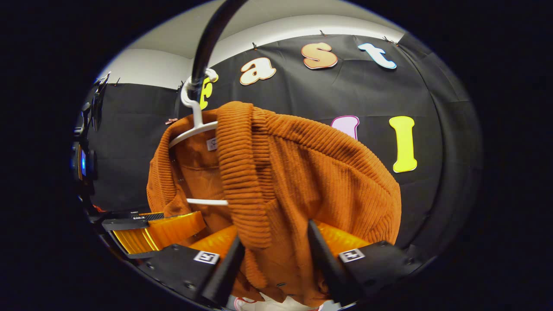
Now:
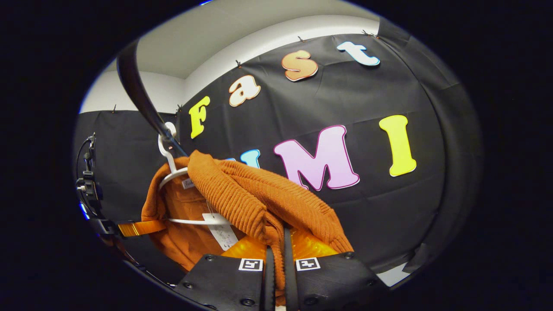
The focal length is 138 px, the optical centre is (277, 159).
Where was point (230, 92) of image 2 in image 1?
[242, 71]
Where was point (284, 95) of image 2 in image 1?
[300, 80]
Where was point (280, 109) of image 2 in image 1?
[295, 93]
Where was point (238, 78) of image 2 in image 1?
[253, 59]
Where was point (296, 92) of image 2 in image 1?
[313, 80]
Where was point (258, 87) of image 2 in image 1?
[273, 69]
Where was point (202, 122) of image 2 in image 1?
[206, 98]
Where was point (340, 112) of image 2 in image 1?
[354, 105]
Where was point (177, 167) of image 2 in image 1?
[203, 121]
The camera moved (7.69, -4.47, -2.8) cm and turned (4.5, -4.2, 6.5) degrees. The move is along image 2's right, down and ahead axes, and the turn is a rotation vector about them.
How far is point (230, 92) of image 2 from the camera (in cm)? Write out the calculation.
Match in image 1: (242, 71)
Lens distortion: too large to triangulate
Estimated depth ≈ 78.1 cm
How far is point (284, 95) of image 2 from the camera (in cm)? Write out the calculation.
Match in image 1: (300, 80)
Lens distortion: too large to triangulate
Estimated depth ≈ 64.3 cm
